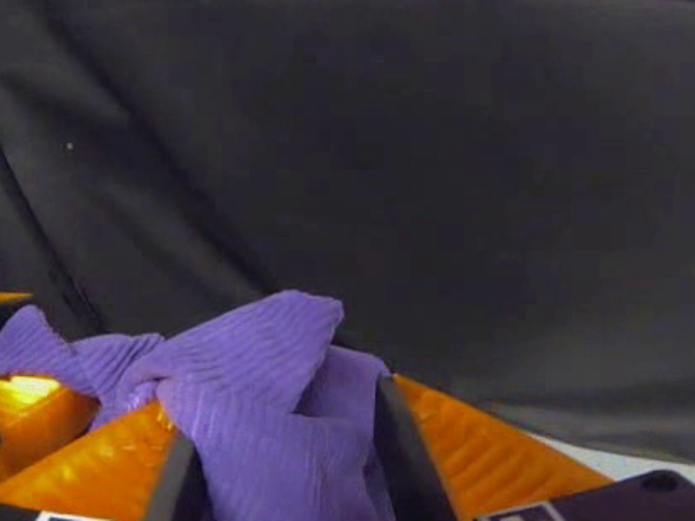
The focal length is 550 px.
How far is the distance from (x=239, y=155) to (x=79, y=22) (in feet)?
1.02

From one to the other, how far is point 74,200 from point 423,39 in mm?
689

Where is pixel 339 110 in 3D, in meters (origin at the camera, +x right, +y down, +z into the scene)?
(-0.007, -0.173, 0.529)

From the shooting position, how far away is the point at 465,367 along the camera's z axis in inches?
27.78

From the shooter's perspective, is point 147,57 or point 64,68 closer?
point 147,57

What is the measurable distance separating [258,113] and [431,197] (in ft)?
0.72

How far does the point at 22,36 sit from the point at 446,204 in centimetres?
68.4

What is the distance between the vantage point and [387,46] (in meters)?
0.46

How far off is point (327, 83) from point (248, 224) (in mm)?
259

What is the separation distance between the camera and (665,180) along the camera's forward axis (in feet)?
1.45

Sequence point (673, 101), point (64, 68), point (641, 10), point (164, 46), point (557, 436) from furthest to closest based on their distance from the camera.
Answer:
point (557, 436) > point (64, 68) > point (164, 46) > point (673, 101) > point (641, 10)

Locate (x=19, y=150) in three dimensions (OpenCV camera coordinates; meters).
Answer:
(-0.587, -0.199, 0.815)

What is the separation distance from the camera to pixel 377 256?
2.091ft

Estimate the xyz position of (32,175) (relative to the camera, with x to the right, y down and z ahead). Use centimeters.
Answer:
(-56.9, -15.2, 84.6)

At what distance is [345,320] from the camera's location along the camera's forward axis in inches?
28.95

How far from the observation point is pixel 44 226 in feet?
3.02

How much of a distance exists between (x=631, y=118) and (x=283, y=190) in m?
0.40

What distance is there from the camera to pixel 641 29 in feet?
1.19

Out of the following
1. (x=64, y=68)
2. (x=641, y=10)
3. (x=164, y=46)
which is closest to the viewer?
(x=641, y=10)

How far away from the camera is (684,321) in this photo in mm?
527

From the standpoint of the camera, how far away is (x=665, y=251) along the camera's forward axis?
1.595 ft

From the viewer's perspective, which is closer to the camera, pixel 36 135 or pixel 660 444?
pixel 660 444
